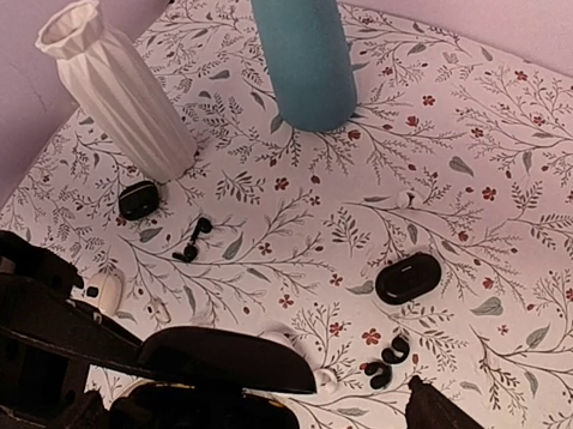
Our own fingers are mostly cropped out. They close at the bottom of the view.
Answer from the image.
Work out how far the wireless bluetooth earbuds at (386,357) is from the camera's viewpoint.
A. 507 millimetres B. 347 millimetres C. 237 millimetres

B

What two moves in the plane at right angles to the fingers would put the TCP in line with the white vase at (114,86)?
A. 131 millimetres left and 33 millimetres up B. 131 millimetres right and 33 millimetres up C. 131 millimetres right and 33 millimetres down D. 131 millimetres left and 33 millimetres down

A

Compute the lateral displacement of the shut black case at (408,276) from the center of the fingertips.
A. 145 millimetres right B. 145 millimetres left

A

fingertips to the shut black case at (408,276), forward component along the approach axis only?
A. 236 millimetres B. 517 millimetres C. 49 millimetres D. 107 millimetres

A

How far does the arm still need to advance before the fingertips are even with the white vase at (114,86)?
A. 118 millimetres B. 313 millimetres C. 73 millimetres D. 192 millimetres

B

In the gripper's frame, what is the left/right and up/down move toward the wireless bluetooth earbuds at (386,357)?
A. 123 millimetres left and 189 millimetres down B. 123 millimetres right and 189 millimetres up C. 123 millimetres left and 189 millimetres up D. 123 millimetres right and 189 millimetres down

D

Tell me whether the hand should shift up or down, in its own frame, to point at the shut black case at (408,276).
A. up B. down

B

